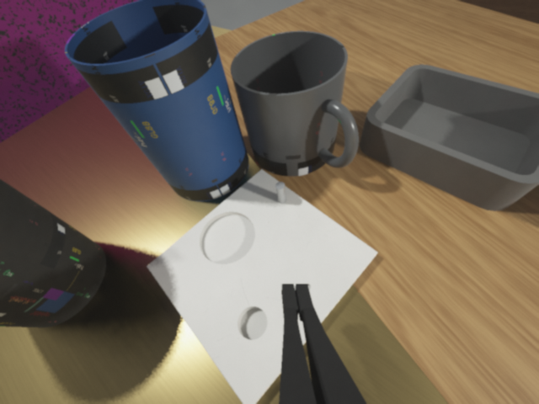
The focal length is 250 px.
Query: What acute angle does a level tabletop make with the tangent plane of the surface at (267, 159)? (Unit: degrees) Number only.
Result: 89
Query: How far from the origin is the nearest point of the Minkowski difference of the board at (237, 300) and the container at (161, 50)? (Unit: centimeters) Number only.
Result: 1.0
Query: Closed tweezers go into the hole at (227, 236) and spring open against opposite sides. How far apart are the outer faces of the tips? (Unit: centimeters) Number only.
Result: 4.9
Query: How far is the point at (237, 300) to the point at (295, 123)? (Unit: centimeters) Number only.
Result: 14.2
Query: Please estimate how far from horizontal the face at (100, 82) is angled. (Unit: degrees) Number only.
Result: 90
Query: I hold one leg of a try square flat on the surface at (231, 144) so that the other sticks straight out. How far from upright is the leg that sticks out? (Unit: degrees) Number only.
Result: 90
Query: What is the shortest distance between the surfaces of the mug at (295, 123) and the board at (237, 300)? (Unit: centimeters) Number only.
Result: 0.7
